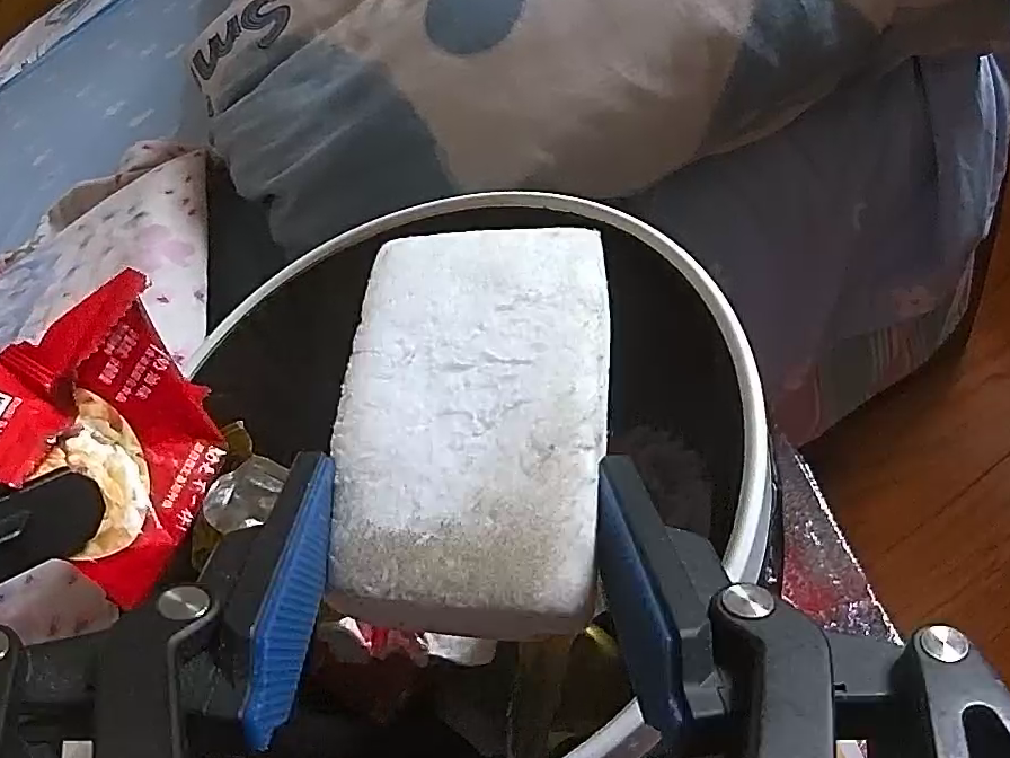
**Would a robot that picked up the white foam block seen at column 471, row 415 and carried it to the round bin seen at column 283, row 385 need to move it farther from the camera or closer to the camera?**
Farther

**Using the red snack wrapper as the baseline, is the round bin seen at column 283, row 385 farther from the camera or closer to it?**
Farther

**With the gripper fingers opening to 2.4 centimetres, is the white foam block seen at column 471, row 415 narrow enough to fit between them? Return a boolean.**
False

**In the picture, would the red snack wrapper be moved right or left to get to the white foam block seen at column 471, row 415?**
Right

